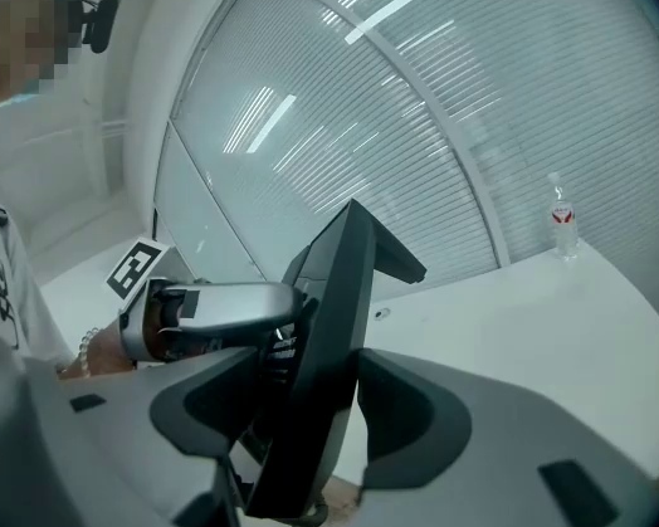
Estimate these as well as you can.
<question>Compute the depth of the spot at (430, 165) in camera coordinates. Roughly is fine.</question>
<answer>0.52 metres</answer>
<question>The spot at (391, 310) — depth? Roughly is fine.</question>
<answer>0.69 metres</answer>
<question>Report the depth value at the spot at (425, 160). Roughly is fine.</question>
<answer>0.52 metres</answer>
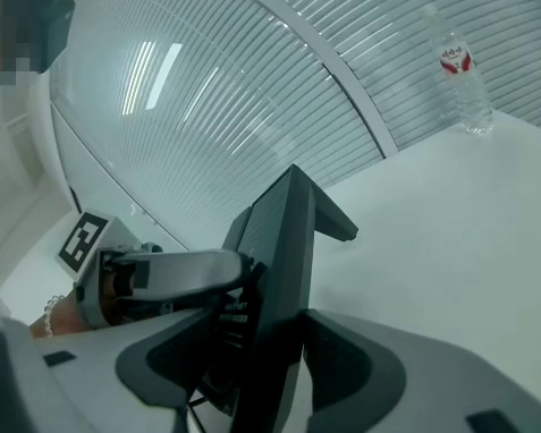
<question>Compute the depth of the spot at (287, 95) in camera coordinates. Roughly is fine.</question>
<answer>0.39 metres</answer>
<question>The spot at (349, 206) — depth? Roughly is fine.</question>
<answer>0.34 metres</answer>
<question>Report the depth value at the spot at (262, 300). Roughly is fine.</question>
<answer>0.10 metres</answer>
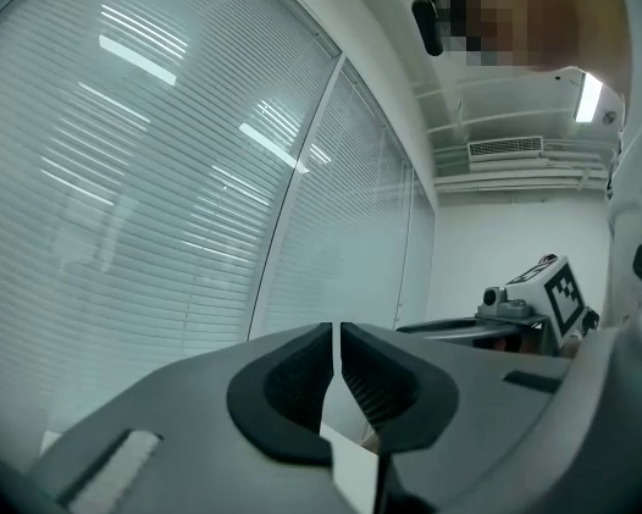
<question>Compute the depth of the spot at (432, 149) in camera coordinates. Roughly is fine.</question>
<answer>2.05 metres</answer>
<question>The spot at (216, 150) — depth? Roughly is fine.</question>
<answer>0.39 metres</answer>
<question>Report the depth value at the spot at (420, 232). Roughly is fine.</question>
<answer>1.70 metres</answer>
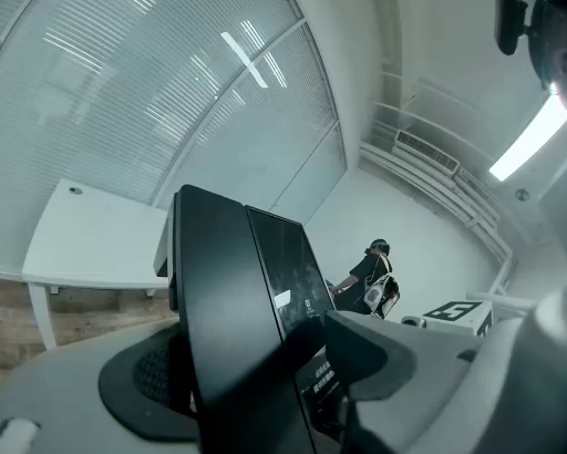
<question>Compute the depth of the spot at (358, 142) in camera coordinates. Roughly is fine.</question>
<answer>2.43 metres</answer>
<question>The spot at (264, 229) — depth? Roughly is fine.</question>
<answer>0.13 metres</answer>
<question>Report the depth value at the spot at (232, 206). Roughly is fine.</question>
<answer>0.12 metres</answer>
